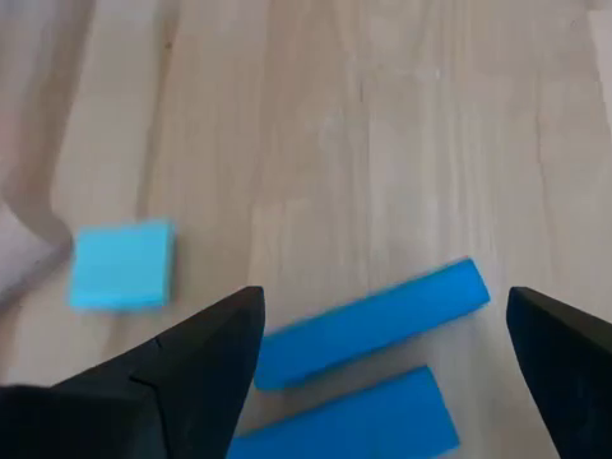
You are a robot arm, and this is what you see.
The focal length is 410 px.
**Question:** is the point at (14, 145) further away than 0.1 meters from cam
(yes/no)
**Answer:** yes

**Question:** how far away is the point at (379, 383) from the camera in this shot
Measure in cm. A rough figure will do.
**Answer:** roughly 14 centimeters

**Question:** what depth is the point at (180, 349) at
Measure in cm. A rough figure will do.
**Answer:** roughly 7 centimeters

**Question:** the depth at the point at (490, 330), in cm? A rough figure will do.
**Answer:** roughly 13 centimeters

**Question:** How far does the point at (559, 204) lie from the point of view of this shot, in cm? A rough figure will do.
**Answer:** roughly 14 centimeters

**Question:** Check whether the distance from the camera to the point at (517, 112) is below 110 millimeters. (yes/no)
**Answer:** no

